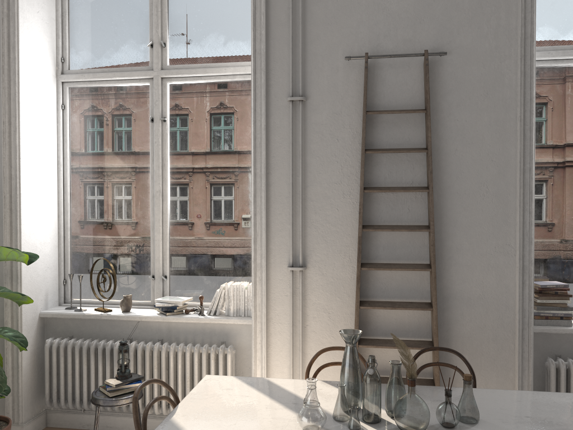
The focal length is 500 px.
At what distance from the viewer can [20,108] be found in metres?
3.74

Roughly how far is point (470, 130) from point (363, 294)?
129 centimetres

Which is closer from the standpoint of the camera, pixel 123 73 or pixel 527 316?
pixel 527 316

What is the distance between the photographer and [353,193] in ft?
11.1

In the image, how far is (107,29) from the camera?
4.16m

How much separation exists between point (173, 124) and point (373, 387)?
8.99 feet

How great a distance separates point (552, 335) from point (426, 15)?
2.36m

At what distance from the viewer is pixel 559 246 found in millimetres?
3664

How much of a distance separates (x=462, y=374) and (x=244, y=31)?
2.98 m

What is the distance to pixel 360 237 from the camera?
3268 mm

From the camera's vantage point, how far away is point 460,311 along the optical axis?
3.28 m

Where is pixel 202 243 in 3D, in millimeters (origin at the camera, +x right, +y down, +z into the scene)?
(-686, 201, 4071)

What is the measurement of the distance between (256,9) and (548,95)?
2219mm

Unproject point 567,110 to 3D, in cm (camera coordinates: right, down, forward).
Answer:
(206, -80, 364)

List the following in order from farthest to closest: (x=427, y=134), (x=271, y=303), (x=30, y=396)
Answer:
1. (x=30, y=396)
2. (x=271, y=303)
3. (x=427, y=134)

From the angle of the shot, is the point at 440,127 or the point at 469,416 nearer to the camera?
the point at 469,416

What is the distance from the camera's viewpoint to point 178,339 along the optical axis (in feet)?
12.7

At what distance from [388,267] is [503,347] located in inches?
36.1

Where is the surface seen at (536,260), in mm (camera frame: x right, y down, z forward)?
(1857, 303, 3689)

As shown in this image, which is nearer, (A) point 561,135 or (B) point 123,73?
(A) point 561,135

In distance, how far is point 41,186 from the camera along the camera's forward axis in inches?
157

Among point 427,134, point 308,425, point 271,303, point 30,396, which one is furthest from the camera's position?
point 30,396

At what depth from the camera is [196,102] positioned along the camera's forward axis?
406 centimetres
